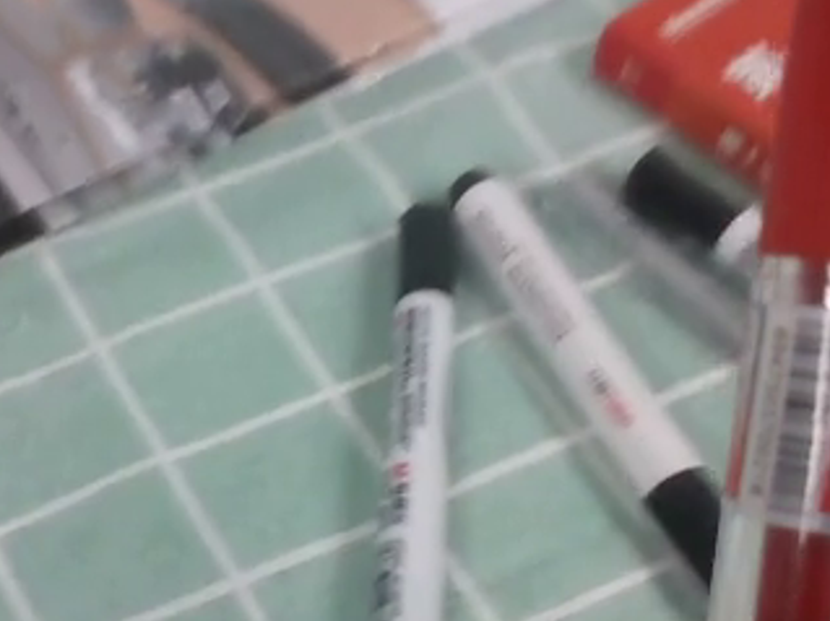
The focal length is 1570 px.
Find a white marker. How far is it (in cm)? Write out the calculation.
Position in the image: (664, 471)
Endpoints: (570, 390), (624, 354)
Span in the image = sqrt((624 - 570)^2 + (390 - 354)^2) = 65 px
Real span ≈ 1.6 cm
Distance from the camera = focal length * real span / span in the image = 1570 * 1.6 / 65 = 38.6 cm
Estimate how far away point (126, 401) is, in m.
0.407
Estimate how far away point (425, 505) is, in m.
0.371
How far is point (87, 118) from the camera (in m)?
0.452
